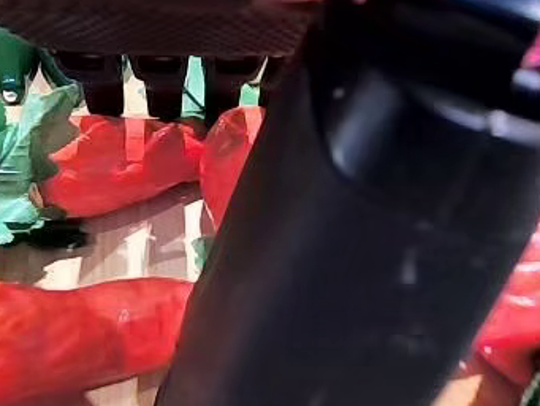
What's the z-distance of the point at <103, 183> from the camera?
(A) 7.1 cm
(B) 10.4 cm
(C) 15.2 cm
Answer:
C
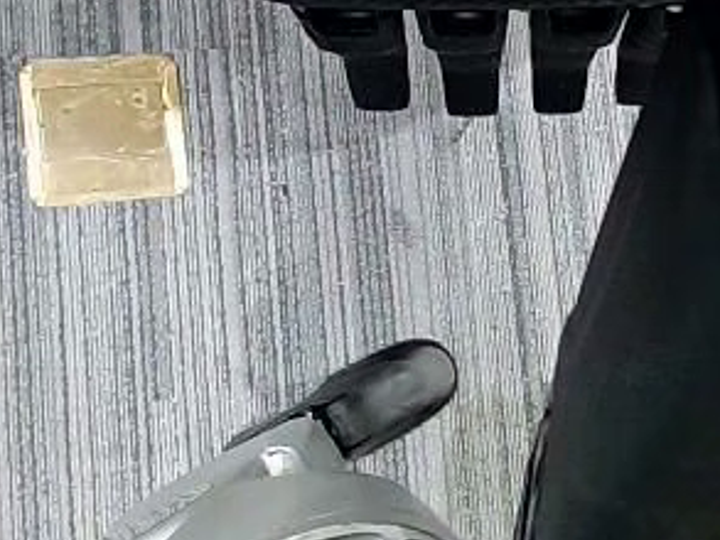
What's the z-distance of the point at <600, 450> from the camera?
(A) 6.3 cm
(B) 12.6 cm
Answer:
A
